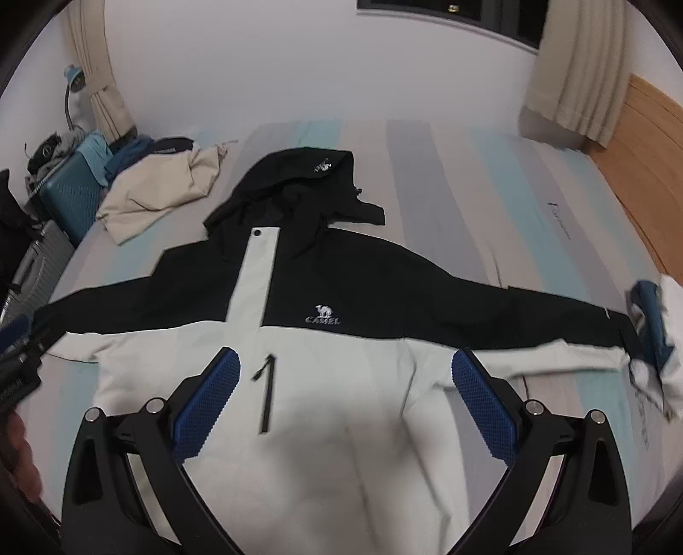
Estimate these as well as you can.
From this vantage point, how far off is pixel (502, 124)?
a) 1129 millimeters
b) 761 millimeters
b

Which of the two, pixel (197, 220) or pixel (249, 491), is further from the camera?
a) pixel (197, 220)
b) pixel (249, 491)
a

For this image, is the camera closer to pixel (228, 282) or not, when compared with pixel (309, 149)?
a) No
b) Yes
b

distance pixel (144, 334) and pixel (309, 149)
a) 886 millimeters
b) 580 millimeters
c) 380 millimeters
d) 249 millimeters
b

From this vantage point, how far off is pixel (140, 297)?
a) 389 millimeters
b) 766 millimeters
c) 1509 millimeters
a

How far is pixel (228, 282) located from pixel (249, 491)?
a) 157 millimeters
b) 109 millimeters
c) 225 millimeters
d) 323 millimeters
d

Is distance camera to pixel (144, 334) smaller than 500 millimeters?
a) No
b) Yes
b

